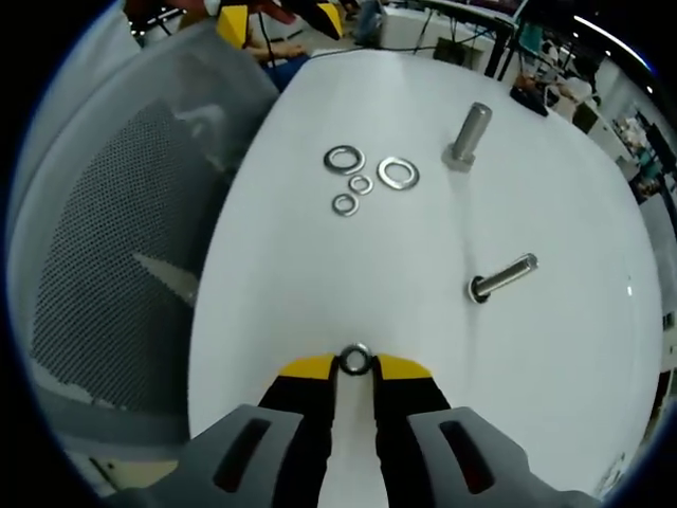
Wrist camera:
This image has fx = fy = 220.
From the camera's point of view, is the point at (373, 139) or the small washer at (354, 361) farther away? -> the point at (373, 139)
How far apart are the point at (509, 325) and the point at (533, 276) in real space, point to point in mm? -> approximately 53 millimetres
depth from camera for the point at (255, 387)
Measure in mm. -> approximately 114 millimetres
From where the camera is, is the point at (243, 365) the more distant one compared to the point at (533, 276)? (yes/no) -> no
